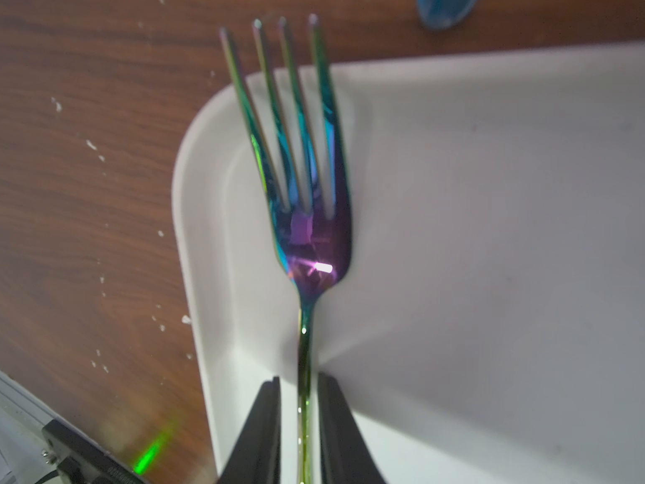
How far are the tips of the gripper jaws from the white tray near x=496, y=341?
63 mm
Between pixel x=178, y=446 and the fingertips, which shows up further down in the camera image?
Pixel x=178, y=446
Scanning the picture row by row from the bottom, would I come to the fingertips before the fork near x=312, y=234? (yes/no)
Yes
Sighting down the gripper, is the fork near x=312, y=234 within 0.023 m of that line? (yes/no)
No
